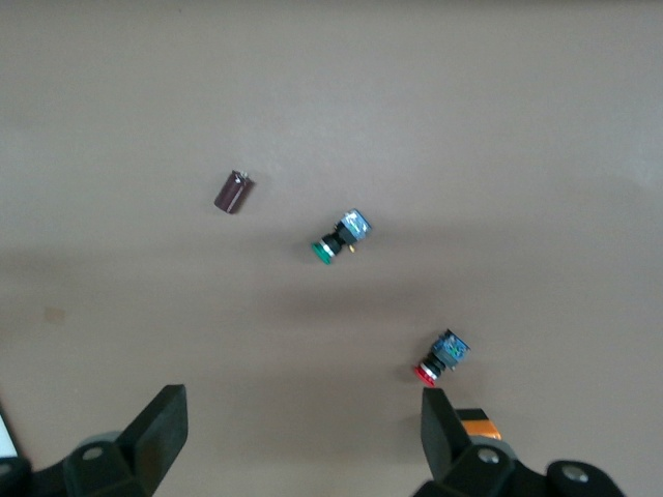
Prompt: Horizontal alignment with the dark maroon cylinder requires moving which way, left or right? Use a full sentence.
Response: To reach the dark maroon cylinder, the hand has to go left.

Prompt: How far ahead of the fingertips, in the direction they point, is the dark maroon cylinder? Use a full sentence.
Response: Ignoring sideways offset, the dark maroon cylinder is ahead of the fingertips along the approach axis by 36.5 cm.

